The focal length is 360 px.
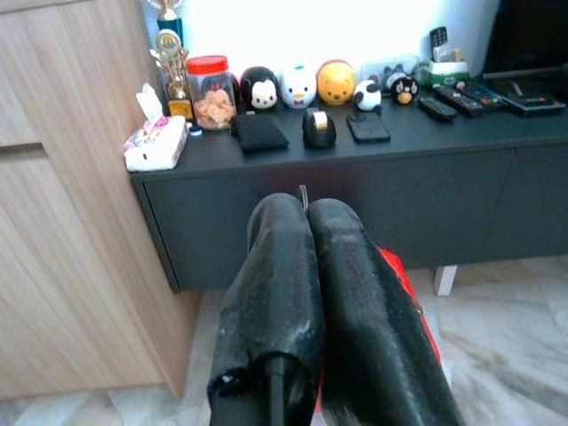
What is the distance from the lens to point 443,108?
0.862 meters

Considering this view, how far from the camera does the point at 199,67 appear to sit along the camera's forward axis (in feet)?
2.704

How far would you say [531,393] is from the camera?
34.68 inches

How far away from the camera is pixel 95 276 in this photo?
0.652 m

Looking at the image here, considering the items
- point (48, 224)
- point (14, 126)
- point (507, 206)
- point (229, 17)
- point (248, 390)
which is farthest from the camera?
point (229, 17)

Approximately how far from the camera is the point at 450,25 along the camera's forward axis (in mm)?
993

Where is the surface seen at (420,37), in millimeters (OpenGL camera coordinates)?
(388, 477, -1007)

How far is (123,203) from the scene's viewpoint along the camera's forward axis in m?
0.712

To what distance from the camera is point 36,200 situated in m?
0.549

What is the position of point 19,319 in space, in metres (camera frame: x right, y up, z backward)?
(-0.525, -0.225, -0.711)

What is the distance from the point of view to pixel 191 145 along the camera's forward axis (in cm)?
83.9

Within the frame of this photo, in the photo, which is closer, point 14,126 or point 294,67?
point 14,126

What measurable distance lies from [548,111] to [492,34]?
0.756 ft

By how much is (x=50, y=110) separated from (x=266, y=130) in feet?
1.420

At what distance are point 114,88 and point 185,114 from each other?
0.769ft

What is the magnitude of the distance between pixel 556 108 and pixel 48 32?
1.020 m

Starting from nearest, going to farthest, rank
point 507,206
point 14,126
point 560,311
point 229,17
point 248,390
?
point 248,390, point 14,126, point 507,206, point 229,17, point 560,311

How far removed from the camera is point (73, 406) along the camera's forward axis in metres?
0.945

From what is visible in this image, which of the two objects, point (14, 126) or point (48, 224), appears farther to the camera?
point (48, 224)

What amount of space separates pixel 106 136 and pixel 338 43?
676mm

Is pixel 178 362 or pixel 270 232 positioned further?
pixel 178 362

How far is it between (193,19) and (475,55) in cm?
80.8

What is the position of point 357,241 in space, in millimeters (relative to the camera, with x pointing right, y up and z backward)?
(15, -7, -70)
